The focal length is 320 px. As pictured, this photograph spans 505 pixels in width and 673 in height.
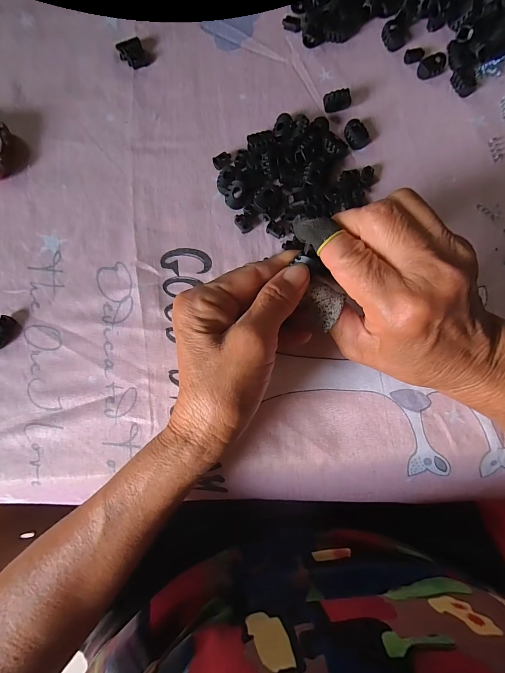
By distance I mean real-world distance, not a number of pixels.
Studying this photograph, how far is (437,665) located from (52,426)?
271 millimetres

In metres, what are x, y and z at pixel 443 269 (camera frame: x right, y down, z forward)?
(0.092, -0.032, 0.153)

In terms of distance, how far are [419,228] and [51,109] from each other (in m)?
0.32

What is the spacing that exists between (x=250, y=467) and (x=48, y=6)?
450 millimetres

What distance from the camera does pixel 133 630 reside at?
0.24m

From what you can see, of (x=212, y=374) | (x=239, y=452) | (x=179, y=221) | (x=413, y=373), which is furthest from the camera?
(x=179, y=221)

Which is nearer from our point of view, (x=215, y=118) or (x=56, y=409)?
(x=56, y=409)

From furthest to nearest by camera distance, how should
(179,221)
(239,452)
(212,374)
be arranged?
(179,221)
(239,452)
(212,374)

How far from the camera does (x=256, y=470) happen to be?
0.765ft

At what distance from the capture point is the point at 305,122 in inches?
10.22

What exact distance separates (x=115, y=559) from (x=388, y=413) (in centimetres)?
19.8

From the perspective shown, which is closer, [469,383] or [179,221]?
[469,383]

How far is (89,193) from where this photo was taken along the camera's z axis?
0.27m

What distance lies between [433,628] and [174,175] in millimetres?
348

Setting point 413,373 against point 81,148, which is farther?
point 81,148

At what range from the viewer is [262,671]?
157 millimetres

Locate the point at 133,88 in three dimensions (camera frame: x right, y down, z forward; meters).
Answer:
(-0.106, -0.220, 0.281)

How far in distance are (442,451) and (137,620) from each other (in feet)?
0.88

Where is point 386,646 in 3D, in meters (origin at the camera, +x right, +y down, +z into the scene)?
(0.068, 0.156, 0.160)

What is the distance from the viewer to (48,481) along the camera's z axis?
0.770ft

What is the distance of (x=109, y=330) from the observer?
249 millimetres

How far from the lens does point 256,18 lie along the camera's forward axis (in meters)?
0.29

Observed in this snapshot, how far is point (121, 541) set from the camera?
175 millimetres
